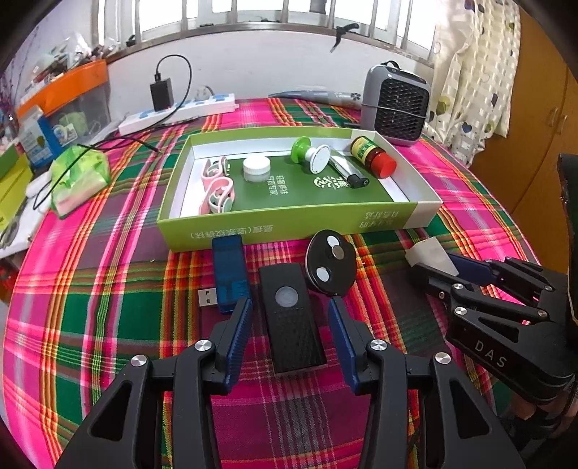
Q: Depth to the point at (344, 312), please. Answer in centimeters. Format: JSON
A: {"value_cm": 10.1}
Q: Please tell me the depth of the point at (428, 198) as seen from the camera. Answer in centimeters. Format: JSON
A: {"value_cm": 18.8}
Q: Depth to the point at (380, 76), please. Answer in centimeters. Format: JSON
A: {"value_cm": 23.1}
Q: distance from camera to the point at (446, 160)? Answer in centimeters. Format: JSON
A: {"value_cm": 32.4}
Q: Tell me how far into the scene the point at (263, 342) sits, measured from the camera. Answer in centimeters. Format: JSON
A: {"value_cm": 12.4}
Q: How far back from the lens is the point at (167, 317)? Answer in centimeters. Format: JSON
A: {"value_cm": 12.7}
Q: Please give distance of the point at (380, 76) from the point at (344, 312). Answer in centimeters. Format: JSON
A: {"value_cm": 32.4}
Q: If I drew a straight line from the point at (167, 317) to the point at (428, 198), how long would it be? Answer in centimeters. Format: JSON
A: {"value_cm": 24.7}
